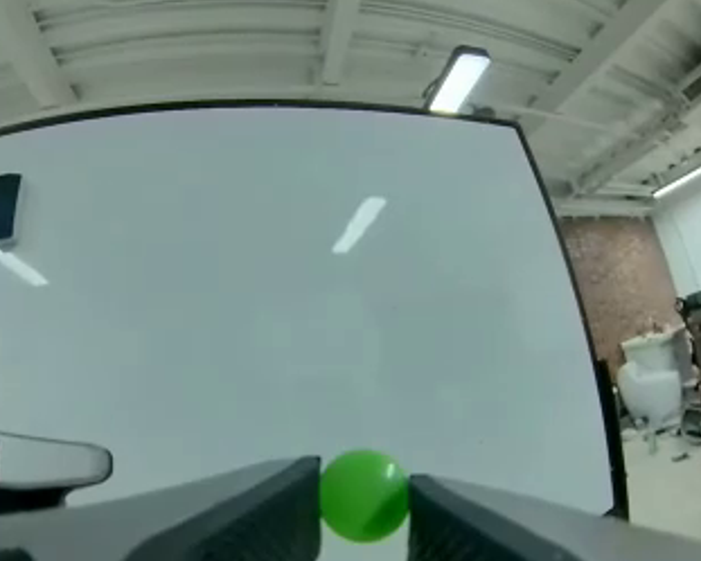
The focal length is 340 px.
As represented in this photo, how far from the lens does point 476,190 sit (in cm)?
65.5

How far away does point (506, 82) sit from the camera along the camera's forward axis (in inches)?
85.73

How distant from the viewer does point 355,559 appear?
0.41 metres

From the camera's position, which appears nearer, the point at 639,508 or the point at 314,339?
the point at 314,339

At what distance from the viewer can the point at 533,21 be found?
164.7cm

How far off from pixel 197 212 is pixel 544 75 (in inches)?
106.80

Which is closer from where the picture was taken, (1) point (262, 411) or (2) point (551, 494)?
(1) point (262, 411)

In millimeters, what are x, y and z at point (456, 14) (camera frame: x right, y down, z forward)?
(590, -1515, 1613)

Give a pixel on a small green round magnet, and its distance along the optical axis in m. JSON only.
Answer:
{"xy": [364, 499], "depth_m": 0.096}

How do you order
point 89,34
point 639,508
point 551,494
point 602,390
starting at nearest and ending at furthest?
point 551,494, point 602,390, point 89,34, point 639,508

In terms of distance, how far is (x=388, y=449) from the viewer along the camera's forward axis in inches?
18.43

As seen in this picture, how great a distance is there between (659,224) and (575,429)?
5323 millimetres

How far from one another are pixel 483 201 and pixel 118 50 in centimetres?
205.5

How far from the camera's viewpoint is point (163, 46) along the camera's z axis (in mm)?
1532

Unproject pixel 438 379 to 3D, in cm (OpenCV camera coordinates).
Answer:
(13.9, 15.7, 51.8)

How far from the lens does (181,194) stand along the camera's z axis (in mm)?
505

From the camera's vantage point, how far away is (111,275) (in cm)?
44.2

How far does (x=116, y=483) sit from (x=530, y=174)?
958 mm
